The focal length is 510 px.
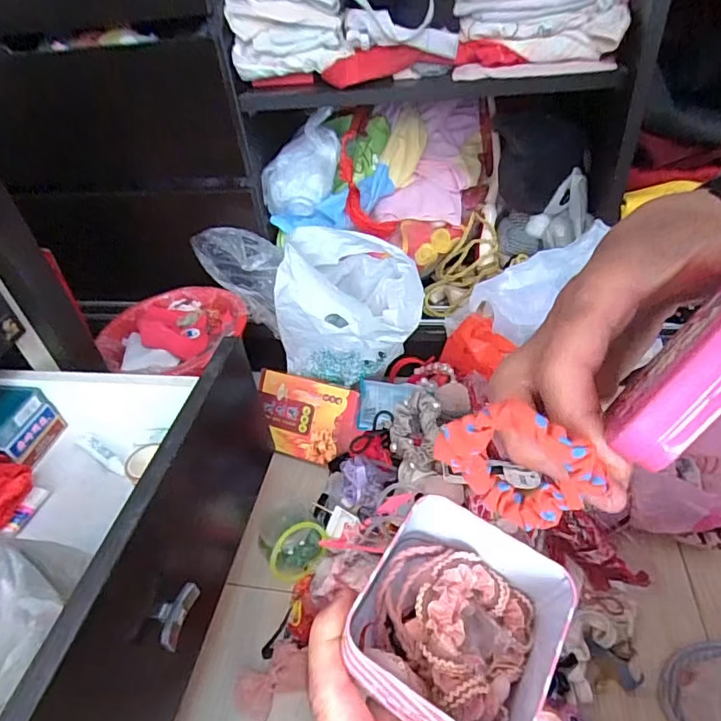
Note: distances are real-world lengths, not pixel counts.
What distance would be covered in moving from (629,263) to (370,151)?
0.627 m

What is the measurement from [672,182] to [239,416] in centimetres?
61.1

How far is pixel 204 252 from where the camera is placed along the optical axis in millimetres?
726

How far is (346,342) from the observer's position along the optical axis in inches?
24.90

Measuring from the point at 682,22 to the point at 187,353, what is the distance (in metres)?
0.670

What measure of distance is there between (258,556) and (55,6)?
2.346 ft

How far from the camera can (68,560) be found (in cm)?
37.0

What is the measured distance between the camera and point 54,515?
0.453m

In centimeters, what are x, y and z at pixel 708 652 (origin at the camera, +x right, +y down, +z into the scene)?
(30.2, 25.4, 44.4)

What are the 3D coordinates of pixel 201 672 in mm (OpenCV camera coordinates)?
(-153, 301, 493)

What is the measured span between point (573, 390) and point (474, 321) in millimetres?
466

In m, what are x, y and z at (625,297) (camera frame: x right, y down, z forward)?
(0.101, -0.024, 0.195)

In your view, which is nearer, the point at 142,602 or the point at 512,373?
the point at 512,373

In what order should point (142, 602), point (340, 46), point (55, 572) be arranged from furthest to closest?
1. point (340, 46)
2. point (142, 602)
3. point (55, 572)

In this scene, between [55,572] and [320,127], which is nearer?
[55,572]

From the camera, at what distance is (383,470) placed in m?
0.571

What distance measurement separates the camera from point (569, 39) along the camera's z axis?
58.8cm

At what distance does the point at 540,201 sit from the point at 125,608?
70.5 centimetres

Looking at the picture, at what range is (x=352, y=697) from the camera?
8.18 inches

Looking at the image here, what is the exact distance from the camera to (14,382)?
49.9 cm

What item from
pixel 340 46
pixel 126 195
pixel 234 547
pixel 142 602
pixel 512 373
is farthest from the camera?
pixel 126 195

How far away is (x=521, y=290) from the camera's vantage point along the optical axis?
664 mm

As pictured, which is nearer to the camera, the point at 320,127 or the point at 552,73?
the point at 552,73
